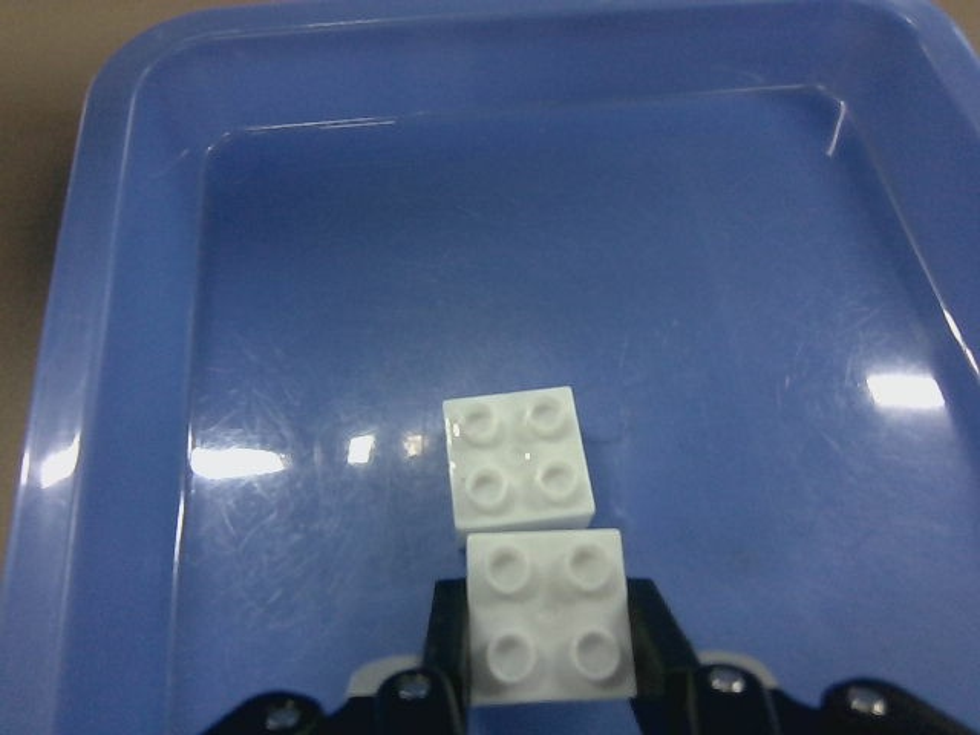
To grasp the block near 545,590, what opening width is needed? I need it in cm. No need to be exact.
3
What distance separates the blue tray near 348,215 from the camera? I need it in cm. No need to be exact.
22
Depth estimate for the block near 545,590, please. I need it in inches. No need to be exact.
6
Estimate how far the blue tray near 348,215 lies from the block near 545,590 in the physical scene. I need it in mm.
134
